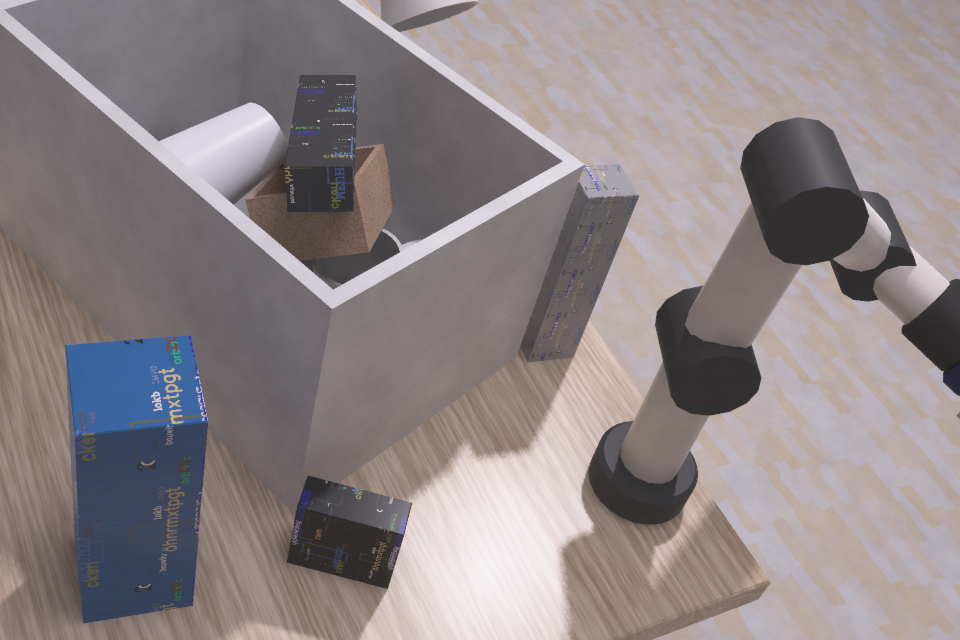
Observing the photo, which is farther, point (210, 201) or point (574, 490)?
point (574, 490)

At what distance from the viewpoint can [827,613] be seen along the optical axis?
192.4cm

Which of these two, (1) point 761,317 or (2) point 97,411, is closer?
(2) point 97,411

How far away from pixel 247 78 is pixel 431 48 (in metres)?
1.824

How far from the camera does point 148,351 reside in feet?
2.228

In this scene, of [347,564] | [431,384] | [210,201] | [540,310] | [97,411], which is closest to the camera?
[97,411]

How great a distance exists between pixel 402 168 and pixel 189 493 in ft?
1.301

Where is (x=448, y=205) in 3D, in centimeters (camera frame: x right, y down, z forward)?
(-2.7, -9.7, 97.9)

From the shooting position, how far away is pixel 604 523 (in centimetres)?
92.0

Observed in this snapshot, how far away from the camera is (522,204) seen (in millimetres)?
831

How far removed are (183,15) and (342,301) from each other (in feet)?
1.335

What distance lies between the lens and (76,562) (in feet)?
2.616

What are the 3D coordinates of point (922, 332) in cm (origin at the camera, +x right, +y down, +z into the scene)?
(36.3, 1.0, 94.9)

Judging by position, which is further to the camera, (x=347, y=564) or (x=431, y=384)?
(x=431, y=384)

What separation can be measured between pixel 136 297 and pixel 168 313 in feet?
0.134

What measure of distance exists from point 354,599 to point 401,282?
0.773 feet

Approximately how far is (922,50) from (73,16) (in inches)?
120.43

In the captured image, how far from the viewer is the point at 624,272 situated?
2.421 m

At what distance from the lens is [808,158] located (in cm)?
70.9

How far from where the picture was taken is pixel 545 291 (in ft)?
3.206

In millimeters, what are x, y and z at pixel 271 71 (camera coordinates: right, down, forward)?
(-191, -228, 1062)

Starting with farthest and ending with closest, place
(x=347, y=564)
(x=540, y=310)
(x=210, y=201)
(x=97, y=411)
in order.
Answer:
(x=540, y=310), (x=347, y=564), (x=210, y=201), (x=97, y=411)

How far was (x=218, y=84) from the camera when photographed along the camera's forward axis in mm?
1079
